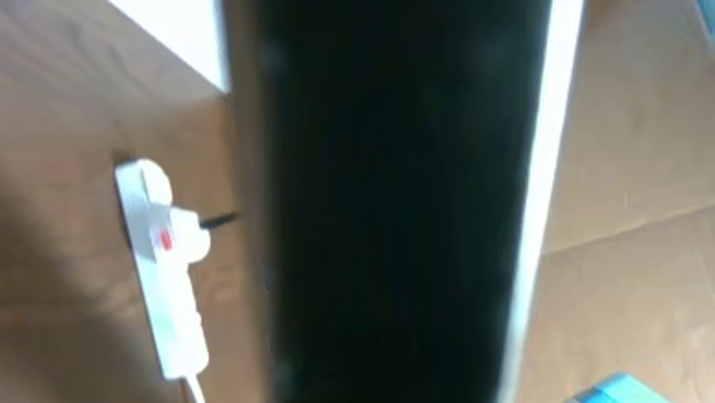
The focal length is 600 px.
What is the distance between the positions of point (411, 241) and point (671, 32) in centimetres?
103.9

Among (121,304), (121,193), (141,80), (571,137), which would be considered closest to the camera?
(121,304)

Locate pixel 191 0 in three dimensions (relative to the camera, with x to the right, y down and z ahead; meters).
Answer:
(-0.195, -0.236, 0.719)

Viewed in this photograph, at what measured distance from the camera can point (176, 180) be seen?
727 millimetres

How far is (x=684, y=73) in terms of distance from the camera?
91.7 cm

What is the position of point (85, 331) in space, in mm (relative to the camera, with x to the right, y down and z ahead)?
(-207, 100, 465)

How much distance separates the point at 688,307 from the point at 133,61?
2.772 ft

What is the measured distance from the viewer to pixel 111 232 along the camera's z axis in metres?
0.546

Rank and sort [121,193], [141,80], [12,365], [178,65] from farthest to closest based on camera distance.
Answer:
[178,65] > [141,80] > [121,193] > [12,365]

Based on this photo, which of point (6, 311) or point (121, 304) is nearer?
point (6, 311)

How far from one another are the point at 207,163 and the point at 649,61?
0.695 metres

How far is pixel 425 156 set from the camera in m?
0.050

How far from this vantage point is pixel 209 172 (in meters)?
0.854

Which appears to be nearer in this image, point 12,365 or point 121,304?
point 12,365

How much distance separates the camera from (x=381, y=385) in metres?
0.060

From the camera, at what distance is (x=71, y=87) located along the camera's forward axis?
1.800 ft

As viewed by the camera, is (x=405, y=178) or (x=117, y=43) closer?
(x=405, y=178)

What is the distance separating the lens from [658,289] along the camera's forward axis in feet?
2.935

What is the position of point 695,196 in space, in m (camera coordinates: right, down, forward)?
(0.520, -0.007, 0.896)

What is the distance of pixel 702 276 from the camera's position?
0.884 meters

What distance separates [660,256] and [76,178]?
0.806 m

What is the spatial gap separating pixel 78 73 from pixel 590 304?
760 millimetres

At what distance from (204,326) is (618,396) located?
1.883ft
